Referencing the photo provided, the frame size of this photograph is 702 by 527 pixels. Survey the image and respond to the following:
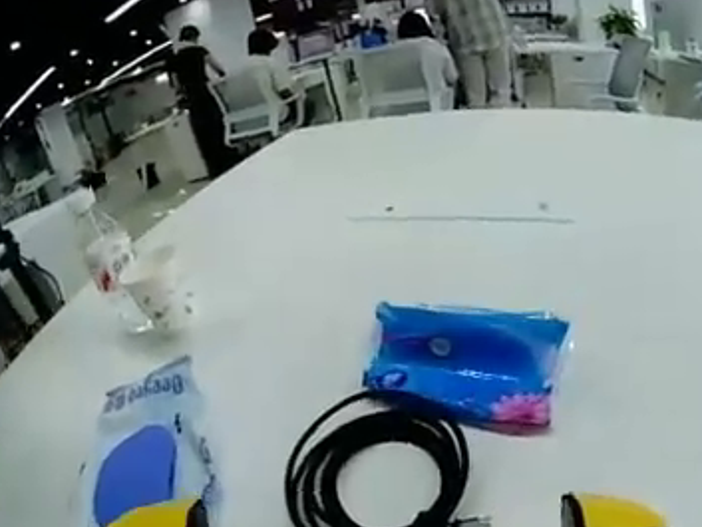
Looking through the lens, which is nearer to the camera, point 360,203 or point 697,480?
point 697,480

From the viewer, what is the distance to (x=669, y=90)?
6.187 ft

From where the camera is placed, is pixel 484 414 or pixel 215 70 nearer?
pixel 484 414

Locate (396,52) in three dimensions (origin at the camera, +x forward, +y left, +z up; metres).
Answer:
(2.288, -0.248, 1.274)

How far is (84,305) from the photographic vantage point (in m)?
0.56

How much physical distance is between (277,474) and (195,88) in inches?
142.23

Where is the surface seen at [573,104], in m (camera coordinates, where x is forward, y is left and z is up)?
(2.357, -1.422, 1.104)

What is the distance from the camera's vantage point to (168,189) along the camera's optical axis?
14.477 feet

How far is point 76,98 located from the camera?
4.68 m

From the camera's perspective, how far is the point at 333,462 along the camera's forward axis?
0.23 meters

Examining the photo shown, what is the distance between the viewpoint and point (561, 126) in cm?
73.1

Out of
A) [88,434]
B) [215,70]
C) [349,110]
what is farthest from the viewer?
[349,110]

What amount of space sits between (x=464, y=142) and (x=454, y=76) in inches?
75.25

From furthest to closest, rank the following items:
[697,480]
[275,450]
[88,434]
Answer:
[88,434] > [275,450] > [697,480]

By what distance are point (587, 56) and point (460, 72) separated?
2.871ft

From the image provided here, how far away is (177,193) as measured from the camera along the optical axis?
13.418ft

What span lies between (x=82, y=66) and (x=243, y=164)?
5.74m

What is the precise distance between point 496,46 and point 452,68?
304 mm

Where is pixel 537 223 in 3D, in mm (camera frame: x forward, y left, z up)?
(423, -200, 48)

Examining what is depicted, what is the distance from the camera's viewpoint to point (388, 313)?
0.28 metres

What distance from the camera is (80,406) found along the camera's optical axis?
34.8 centimetres

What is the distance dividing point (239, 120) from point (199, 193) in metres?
2.30

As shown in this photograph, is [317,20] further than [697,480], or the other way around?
[317,20]
